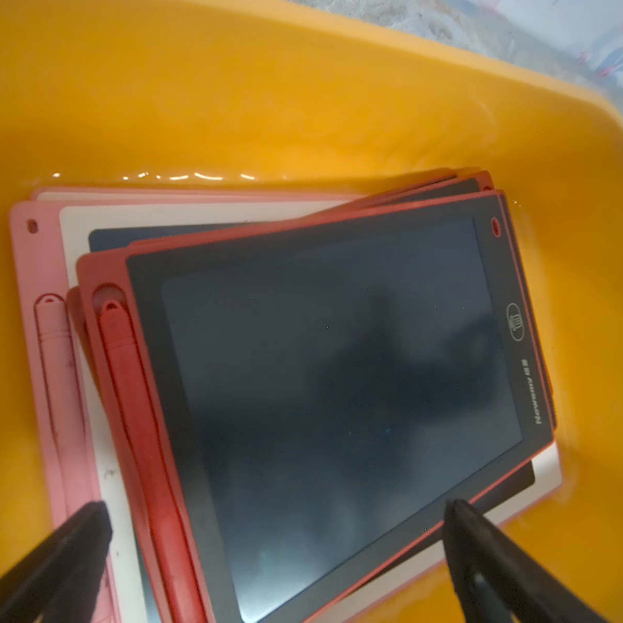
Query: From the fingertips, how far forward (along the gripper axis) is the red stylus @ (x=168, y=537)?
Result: About 1.2 centimeters, forward only.
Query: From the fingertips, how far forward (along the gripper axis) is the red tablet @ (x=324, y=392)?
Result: About 5.8 centimeters, forward only.
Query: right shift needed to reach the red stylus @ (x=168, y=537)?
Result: No
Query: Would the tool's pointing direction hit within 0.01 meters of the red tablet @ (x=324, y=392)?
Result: No
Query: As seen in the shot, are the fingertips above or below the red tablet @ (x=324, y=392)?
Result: In the shot, the fingertips are below the red tablet @ (x=324, y=392).
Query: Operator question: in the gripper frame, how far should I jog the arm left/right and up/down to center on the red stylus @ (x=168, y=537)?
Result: Move the gripper 3.7 centimeters left and 2.8 centimeters down.
